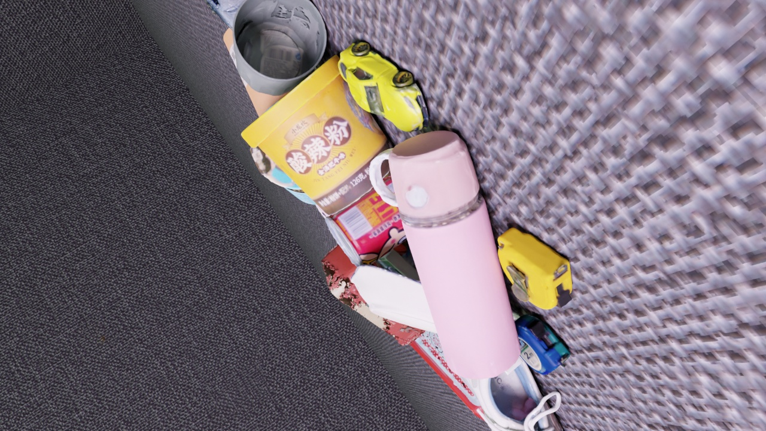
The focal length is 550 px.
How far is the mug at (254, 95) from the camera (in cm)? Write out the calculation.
Edges: (222, 35), (276, 102)
Physical size ≈ 10.5 cm
Size in the image = √((276 - 222)² + (102 - 35)²) = 86 px
Distance = focal length × physical size / size in the image = 550 × 10.5 / 86 = 67.2 cm
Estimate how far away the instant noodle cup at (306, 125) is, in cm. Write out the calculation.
Edges: (286, 94), (368, 192)
Physical size ≈ 12.4 cm
Size in the image = √((368 - 286)² + (192 - 94)²) = 128 px
Distance = focal length × physical size / size in the image = 550 × 12.4 / 128 = 53.3 cm
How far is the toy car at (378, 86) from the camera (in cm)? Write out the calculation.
Edges: (339, 57), (428, 119)
Physical size ≈ 8.7 cm
Size in the image = √((428 - 339)² + (119 - 57)²) = 108 px
Distance = focal length × physical size / size in the image = 550 × 8.7 / 108 = 44.3 cm
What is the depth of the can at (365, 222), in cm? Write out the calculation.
Edges: (338, 245), (397, 208)
Physical size ≈ 7.1 cm
Size in the image = √((397 - 338)² + (245 - 208)²) = 70 px
Distance = focal length × physical size / size in the image = 550 × 7.1 / 70 = 55.8 cm
